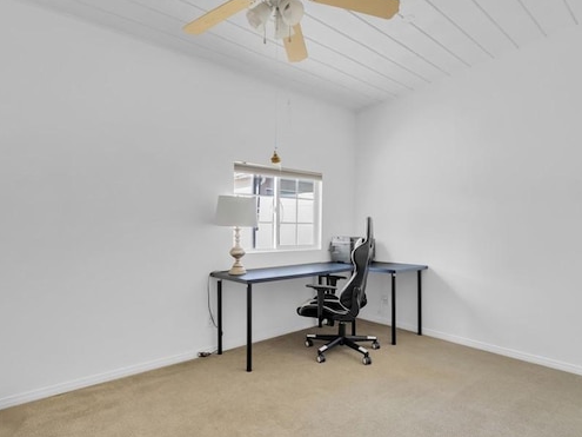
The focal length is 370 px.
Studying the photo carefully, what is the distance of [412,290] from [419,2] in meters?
2.71

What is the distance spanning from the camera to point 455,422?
208 centimetres

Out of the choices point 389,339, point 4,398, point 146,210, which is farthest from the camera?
point 389,339

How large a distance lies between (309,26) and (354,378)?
258 cm

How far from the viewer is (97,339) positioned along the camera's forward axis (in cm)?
262

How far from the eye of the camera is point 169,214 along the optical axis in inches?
118

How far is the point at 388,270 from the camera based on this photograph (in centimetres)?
352

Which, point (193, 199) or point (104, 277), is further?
point (193, 199)

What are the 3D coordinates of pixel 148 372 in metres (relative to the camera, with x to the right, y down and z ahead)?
(-1.09, 1.18, 2.80)

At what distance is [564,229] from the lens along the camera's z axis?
2859 mm

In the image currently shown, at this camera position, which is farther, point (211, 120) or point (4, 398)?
point (211, 120)

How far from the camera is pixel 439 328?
3.71 m

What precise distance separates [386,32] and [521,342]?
2756 millimetres

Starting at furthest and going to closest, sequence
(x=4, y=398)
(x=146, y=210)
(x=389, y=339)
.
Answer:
(x=389, y=339) → (x=146, y=210) → (x=4, y=398)

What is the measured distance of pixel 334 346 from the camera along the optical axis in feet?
10.9

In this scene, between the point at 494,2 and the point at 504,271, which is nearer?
the point at 494,2

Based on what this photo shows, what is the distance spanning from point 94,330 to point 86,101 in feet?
5.30

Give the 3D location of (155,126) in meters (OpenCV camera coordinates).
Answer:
(-1.07, -0.72, 2.95)

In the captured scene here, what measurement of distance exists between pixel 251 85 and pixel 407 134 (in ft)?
5.75

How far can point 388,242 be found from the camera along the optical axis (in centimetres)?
419

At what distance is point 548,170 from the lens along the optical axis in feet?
9.74

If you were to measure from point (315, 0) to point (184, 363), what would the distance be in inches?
107

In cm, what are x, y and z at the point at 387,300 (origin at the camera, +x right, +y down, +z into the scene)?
(111, 95, 422)
